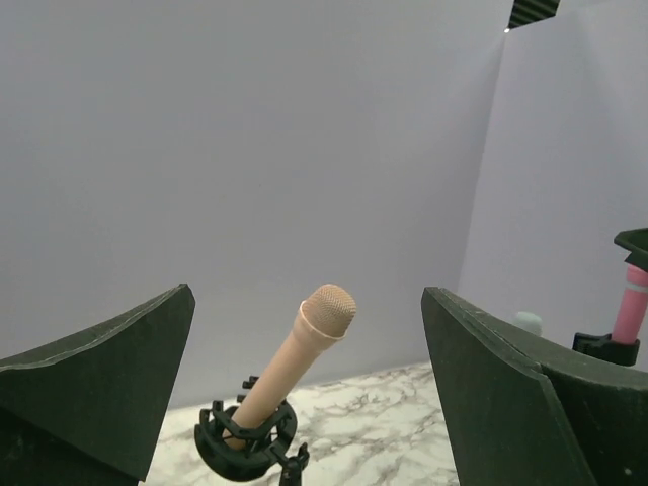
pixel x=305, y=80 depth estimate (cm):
80
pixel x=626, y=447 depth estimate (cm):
5
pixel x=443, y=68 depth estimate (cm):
95
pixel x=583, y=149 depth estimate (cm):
86
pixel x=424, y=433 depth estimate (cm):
87
